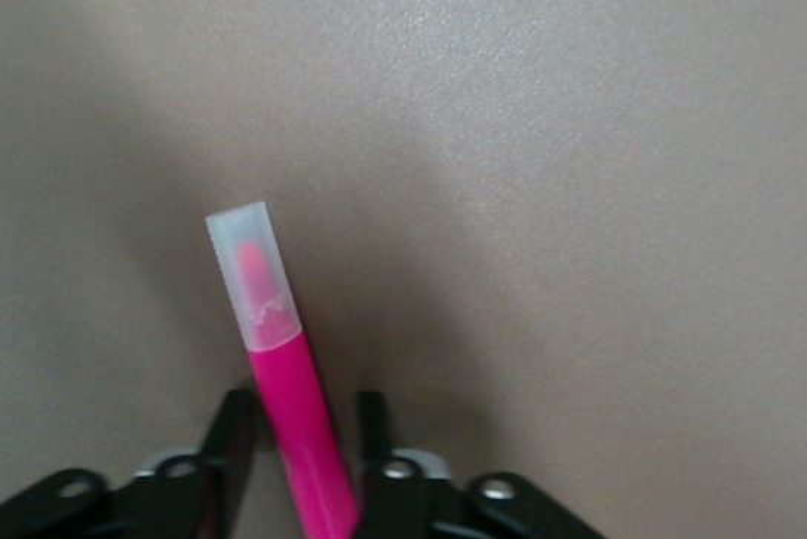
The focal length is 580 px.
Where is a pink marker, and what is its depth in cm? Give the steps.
Position in the image: (241, 232)
Endpoints: (260, 391), (317, 374)
Span in pixels = √((317 - 260)² + (391 - 374)²) = 59 px
Real span ≈ 1.5 cm
Depth = focal length · real span / span in pixels = 580 · 1.5 / 59 = 14.7 cm
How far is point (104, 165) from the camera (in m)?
0.148
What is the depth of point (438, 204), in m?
0.145
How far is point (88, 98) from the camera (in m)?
0.145
